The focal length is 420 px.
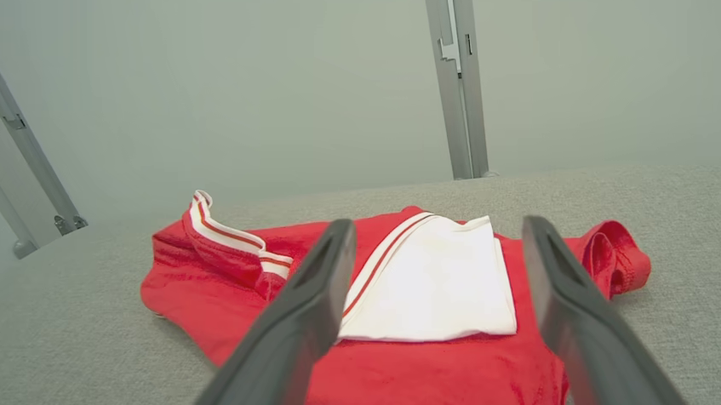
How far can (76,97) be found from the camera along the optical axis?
899 mm

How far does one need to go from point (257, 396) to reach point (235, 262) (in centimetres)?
29.8

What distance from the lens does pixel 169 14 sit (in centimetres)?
73.6

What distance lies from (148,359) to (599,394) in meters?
0.347

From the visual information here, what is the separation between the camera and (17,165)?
1.026m

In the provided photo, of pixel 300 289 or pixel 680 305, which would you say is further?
pixel 680 305

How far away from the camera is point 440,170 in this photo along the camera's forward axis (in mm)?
731

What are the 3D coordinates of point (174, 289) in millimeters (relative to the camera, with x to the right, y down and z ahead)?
(-150, 71, 362)

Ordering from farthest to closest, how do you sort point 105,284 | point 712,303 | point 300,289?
1. point 105,284
2. point 712,303
3. point 300,289

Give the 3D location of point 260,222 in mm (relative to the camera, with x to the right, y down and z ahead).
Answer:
(-116, 23, 509)

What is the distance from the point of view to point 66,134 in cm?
96.0

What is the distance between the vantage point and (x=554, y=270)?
3.32 inches

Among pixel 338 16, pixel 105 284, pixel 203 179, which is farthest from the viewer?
pixel 203 179

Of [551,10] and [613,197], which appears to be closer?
[613,197]

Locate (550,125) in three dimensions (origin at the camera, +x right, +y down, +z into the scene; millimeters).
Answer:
(300, -123, 624)

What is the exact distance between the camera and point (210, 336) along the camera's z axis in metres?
0.310

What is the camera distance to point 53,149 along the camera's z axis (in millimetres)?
1000

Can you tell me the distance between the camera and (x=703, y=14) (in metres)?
0.479

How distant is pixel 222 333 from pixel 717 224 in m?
0.398

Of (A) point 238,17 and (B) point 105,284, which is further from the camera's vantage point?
(A) point 238,17

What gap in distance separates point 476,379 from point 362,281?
0.402 ft

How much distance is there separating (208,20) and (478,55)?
0.450 m

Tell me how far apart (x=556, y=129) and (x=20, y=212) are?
3.754 feet
